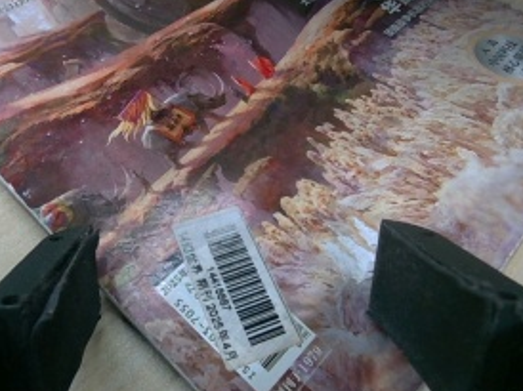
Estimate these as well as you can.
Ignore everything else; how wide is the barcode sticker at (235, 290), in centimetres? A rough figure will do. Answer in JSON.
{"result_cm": 2}
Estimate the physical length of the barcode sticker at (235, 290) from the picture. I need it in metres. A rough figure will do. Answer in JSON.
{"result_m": 0.04}
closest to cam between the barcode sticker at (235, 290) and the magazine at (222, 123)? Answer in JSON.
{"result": "barcode sticker"}
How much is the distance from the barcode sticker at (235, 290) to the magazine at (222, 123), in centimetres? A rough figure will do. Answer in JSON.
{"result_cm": 5}
